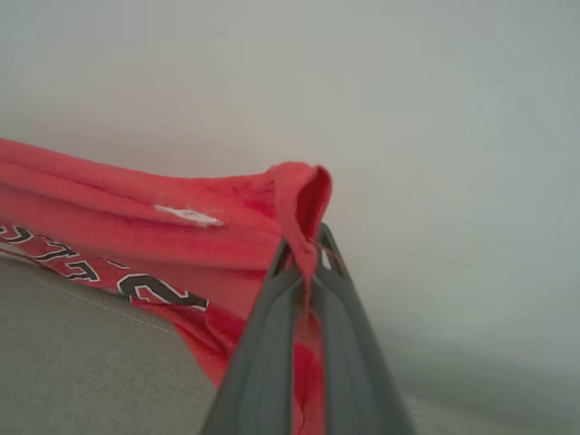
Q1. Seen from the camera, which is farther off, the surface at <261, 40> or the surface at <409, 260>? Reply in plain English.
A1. It's the surface at <409, 260>.

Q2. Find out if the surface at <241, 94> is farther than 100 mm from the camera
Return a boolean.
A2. true

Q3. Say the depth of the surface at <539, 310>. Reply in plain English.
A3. The depth is 270 mm.

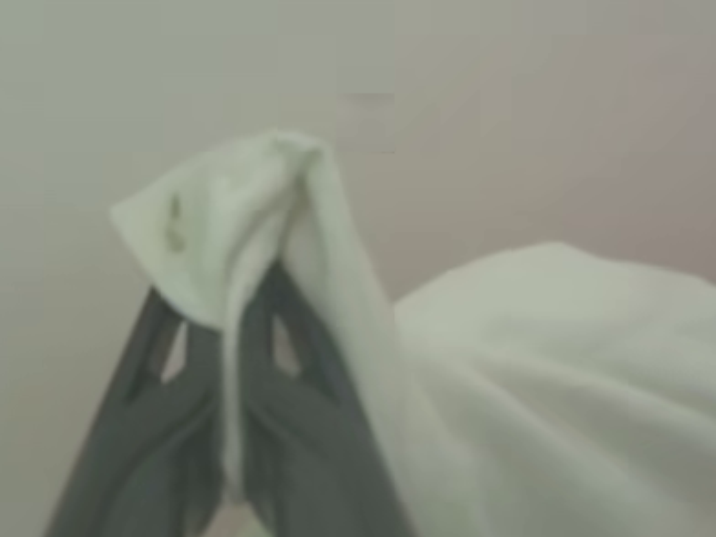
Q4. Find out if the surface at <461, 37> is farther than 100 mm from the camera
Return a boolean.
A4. true

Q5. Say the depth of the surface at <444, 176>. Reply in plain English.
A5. The depth is 279 mm.

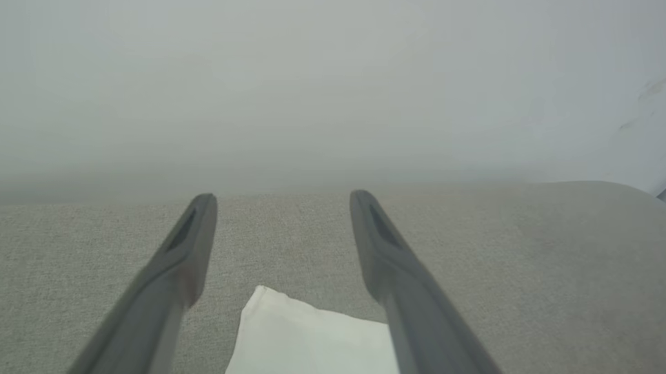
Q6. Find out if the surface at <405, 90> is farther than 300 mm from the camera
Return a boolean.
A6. true

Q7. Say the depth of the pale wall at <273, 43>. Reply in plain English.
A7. The depth is 383 mm.

